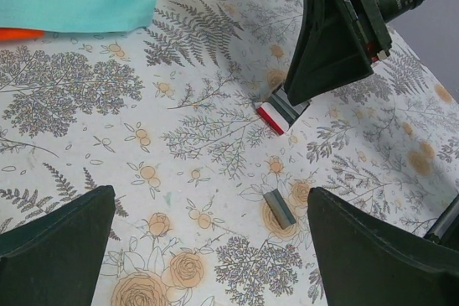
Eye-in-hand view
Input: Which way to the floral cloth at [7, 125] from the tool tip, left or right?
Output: Left
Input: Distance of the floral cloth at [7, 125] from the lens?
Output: 26.2 cm
